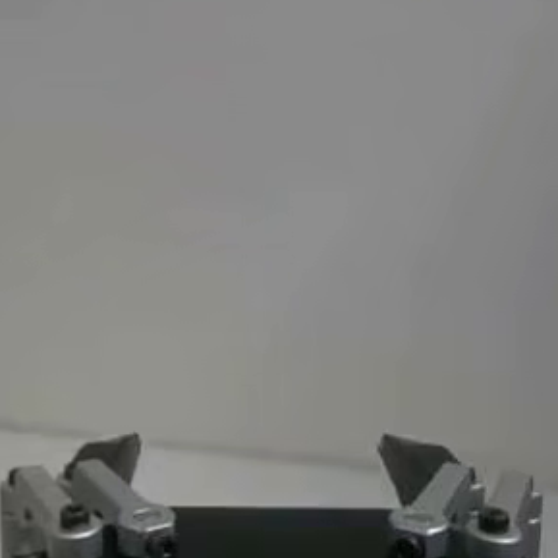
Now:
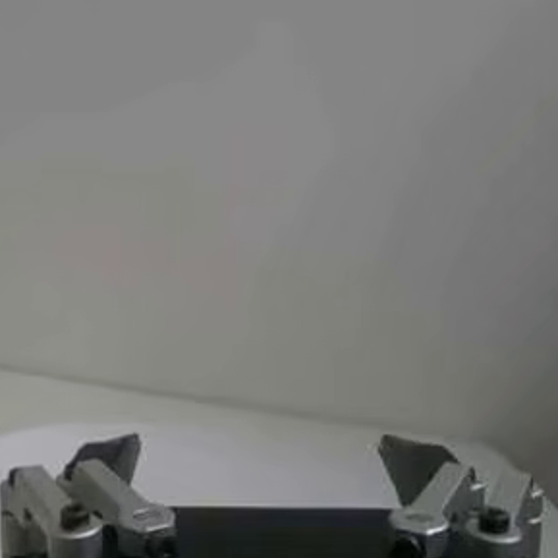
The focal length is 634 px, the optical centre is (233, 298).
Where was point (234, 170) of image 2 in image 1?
[302, 207]
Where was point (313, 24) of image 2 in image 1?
[373, 27]
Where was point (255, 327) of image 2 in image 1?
[346, 377]
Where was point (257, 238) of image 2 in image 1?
[337, 279]
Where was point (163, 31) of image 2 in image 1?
[206, 67]
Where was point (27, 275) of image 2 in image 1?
[101, 341]
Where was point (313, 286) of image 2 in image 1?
[408, 326]
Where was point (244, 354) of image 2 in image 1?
[336, 407]
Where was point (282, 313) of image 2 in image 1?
[375, 360]
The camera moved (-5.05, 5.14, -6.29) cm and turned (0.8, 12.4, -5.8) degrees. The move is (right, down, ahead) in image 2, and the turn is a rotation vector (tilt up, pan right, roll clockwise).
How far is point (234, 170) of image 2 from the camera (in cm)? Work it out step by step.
In image 1: (302, 207)
Lens distortion: small
Without the rotation = (302, 207) rotated by (-0.8, -12.4, 5.8) degrees = (173, 217)
Disparity in x = 173 − 234 = -61 px
Pixels from centre = 173 − 233 = -60 px
Depth = (focal length × move right − pixels from centre × move ahead) / disparity = (634 × (-5.05) − (-60) × (-6.29)) / (-61) = (-3201.7 − 377.4) / (-61) = -3579.1 / (-61) = 58.7 cm
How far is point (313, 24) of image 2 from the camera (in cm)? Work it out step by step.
In image 1: (373, 27)
Lens distortion: small
Without the rotation = (373, 27) rotated by (-0.8, -12.4, 5.8) degrees = (259, 53)
Disparity in x = 259 − 313 = -54 px
Pixels from centre = 259 − 233 = 26 px
Depth = (focal length × move right − pixels from centre × move ahead) / disparity = (634 × (-5.05) − 26 × (-6.29)) / (-54) = (-3201.7 − (-163.54)) / (-54) = -3038.16 / (-54) = 56.3 cm
